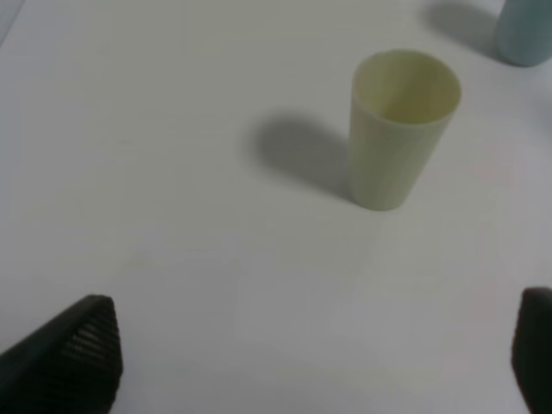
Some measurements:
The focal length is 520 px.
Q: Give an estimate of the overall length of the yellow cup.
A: 104 millimeters.
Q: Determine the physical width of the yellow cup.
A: 58 millimeters.
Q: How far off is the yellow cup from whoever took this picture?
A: 288 millimeters.
